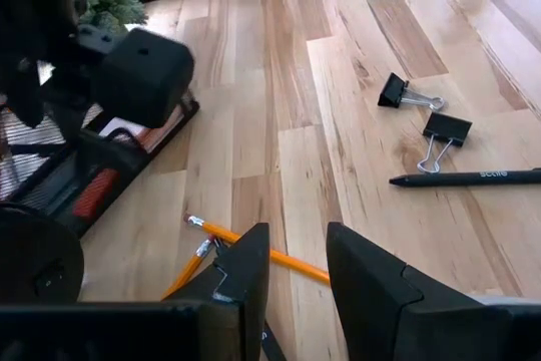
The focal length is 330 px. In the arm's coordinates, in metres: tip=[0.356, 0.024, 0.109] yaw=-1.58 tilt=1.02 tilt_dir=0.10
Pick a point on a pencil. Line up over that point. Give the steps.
Pencil: pixel (210, 229)
Where the gripper would land: (327, 332)
Error right in the image ~ -0.083 m
Error up in the image ~ 0.077 m
Image right, in the arm's axes = (cos(yaw), sin(yaw)) = (cos(-1.58), sin(-1.58)) = (-0.009, -1.000)
Image up, in the arm's axes = (-sin(yaw), cos(yaw)) = (1.000, -0.009)
Move = error right * image right + error up * image up = -0.083 * (-0.009, -1.000) + 0.077 * (1.000, -0.009) = (0.078, 0.082) m
Target = tip + move = (0.356, 0.024) + (0.078, 0.082) = (0.434, 0.106) m
Length of the move = sqrt(0.078**2 + 0.082**2) = 0.113 m
Already lined up (within 0.02 m)? 0.113 >= 0.02, so no
